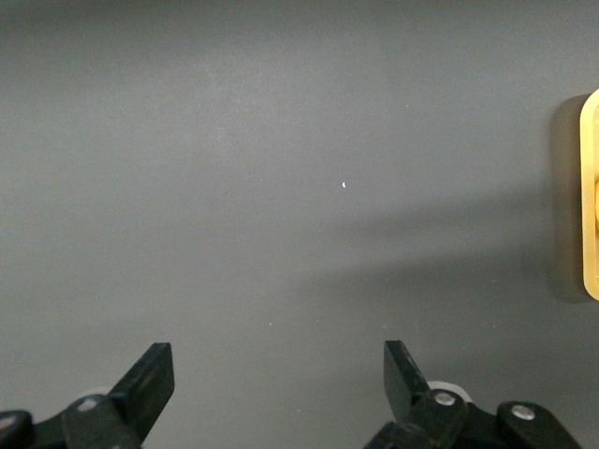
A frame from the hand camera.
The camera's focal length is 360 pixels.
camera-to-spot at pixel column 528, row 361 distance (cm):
49.8
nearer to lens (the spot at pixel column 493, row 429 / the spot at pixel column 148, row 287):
spot at pixel column 493, row 429
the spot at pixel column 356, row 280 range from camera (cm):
49.0
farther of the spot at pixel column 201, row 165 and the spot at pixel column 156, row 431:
spot at pixel column 156, row 431
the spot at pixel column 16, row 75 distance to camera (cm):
46.3
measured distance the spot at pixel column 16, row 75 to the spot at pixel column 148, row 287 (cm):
32.2
